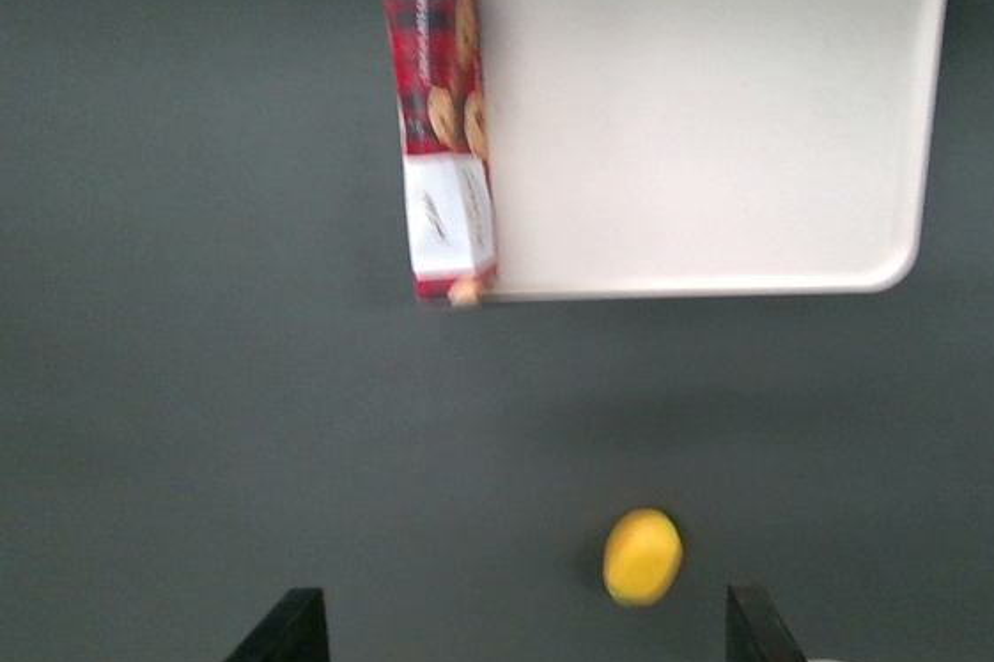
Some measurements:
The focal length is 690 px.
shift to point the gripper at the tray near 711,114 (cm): right: 11.3 / up: 17.7
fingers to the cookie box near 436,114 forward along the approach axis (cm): 28.5
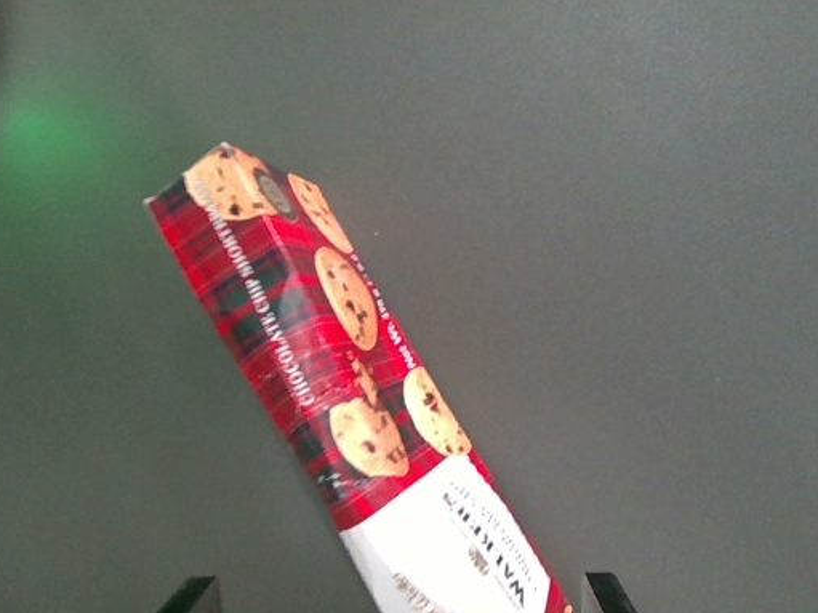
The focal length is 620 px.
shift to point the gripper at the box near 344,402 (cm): left: 2.2 / up: 3.4
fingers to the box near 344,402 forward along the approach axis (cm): 6.1
